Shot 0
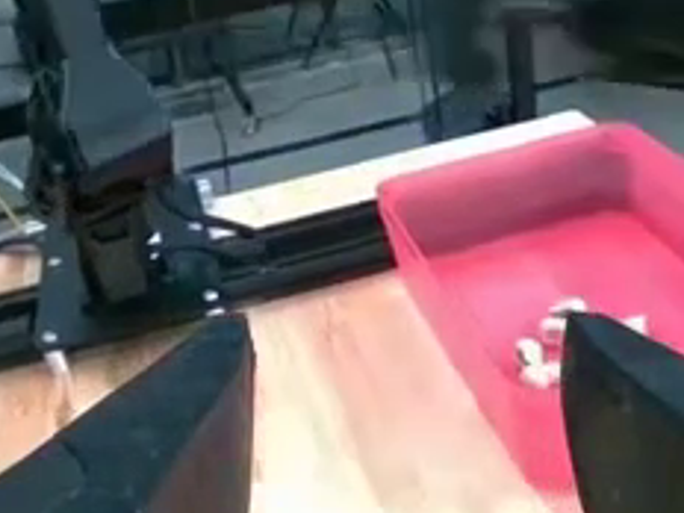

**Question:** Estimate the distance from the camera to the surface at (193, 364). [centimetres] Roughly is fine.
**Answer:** The camera is 9 cm from the surface at (193, 364).

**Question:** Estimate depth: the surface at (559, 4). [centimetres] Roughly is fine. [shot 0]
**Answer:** It's roughly 24 cm from the lens.

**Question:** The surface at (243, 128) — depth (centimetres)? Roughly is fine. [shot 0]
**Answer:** Maybe 319 cm.

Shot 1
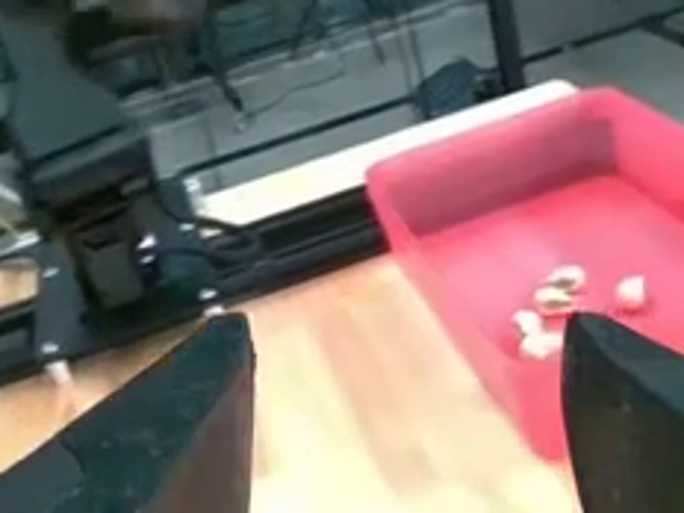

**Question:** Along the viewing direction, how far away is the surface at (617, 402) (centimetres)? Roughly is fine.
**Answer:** 9 cm or so.

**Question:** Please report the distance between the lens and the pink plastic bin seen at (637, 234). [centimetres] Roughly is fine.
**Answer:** Estimated at 61 cm.

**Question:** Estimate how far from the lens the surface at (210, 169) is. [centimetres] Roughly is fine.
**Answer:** About 292 cm.

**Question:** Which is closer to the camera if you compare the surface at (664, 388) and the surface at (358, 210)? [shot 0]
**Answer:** I'd say the surface at (664, 388).

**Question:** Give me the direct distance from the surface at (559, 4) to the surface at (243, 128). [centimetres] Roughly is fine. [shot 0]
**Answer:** It comes to 300 cm.

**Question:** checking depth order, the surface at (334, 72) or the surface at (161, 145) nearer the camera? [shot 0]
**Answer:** the surface at (161, 145)

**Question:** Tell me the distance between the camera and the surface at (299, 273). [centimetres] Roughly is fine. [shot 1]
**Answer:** The depth is 66 cm.

